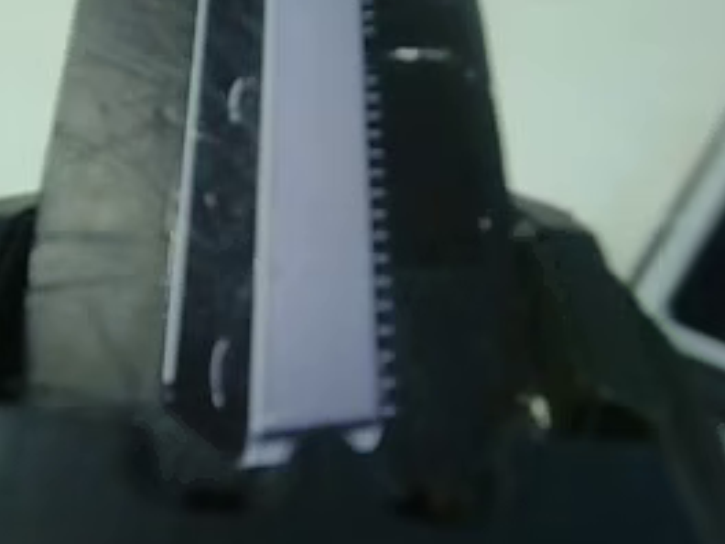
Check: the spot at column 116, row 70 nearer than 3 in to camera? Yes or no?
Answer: No.
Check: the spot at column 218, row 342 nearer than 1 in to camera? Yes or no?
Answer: No.
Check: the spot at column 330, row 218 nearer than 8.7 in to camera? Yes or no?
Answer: Yes.
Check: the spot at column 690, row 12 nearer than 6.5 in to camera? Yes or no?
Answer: No.
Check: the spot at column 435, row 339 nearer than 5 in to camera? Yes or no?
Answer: Yes.
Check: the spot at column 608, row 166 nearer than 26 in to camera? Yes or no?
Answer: Yes.
